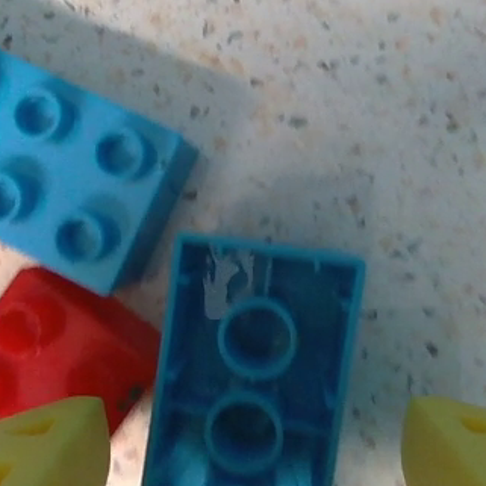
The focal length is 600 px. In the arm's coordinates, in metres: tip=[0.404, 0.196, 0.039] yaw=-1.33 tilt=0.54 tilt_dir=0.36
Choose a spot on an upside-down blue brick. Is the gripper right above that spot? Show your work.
Upside-down blue brick: at (252, 292)
Going straight down, the gripper lands at: (255, 422)
Error right in the image ~ 0.000 m
Error up in the image ~ 0.020 m
Image right, in the arm's axes = (cos(yaw), sin(yaw)) = (cos(-1.33), sin(-1.33)) = (0.238, -0.971)
Image up, in the arm's axes = (-sin(yaw), cos(yaw)) = (0.971, 0.238)
Move = error right * image right + error up * image up = 0.000 * (0.238, -0.971) + 0.020 * (0.971, 0.238) = (0.019, 0.005) m
New position = tip + move = (0.404, 0.196) + (0.019, 0.005) = (0.423, 0.201) m
Length of the move = sqrt(0.019**2 + 0.005**2) = 0.01965 m
Lined up (within 0.02 m)? 0.01965 < 0.02, so yes
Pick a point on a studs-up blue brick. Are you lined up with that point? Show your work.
Studs-up blue brick: at (9, 147)
Going straight down, the gripper lands at: (255, 422)
Error right in the image ~ -0.043 m
Error up in the image ~ 0.047 m
Image right, in the arm's axes = (cos(yaw), sin(yaw)) = (cos(-1.33), sin(-1.33)) = (0.238, -0.971)
Image up, in the arm's axes = (-sin(yaw), cos(yaw)) = (0.971, 0.238)
Move = error right * image right + error up * image up = -0.043 * (0.238, -0.971) + 0.047 * (0.971, 0.238) = (0.035, 0.053) m
New position = tip + move = (0.404, 0.196) + (0.035, 0.053) = (0.439, 0.249) m
Length of the move = sqrt(0.035**2 + 0.053**2) = 0.064 m
Lined up (within 0.02 m)? 0.064 >= 0.02, so no
